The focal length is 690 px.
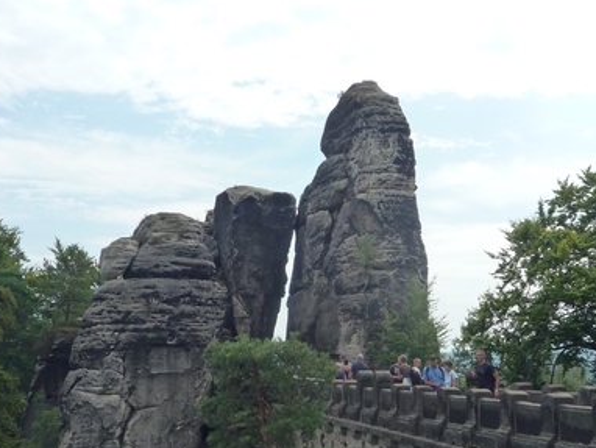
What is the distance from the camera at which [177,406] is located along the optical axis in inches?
1058

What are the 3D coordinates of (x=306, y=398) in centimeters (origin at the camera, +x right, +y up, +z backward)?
(19, -394, -1547)

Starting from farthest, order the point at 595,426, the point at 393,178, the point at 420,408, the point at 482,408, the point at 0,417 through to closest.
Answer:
the point at 393,178 → the point at 0,417 → the point at 420,408 → the point at 482,408 → the point at 595,426

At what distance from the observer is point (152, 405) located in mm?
26453

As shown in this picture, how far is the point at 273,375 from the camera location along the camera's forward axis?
14751mm

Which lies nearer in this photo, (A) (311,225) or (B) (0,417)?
(B) (0,417)

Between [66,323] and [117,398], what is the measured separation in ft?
21.7

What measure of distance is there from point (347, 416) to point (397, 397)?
398 centimetres

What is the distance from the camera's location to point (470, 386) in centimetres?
1354

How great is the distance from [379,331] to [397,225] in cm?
582

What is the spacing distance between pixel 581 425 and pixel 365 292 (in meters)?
25.9

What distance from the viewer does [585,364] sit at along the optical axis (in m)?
21.2

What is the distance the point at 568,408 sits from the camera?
869cm

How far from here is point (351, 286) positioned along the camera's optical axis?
114 ft

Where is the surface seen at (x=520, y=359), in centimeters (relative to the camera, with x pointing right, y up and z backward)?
(699, -426, -2122)

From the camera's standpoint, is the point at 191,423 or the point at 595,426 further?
the point at 191,423

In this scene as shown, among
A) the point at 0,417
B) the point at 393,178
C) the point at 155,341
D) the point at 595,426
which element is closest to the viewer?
the point at 595,426

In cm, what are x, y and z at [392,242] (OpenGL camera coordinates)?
(487, -97, -3551)

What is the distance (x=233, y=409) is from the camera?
1479cm

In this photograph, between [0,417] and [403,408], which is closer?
[403,408]

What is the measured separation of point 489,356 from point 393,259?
13.6 metres

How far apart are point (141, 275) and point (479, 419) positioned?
20.0m

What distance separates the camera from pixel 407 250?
35588 millimetres
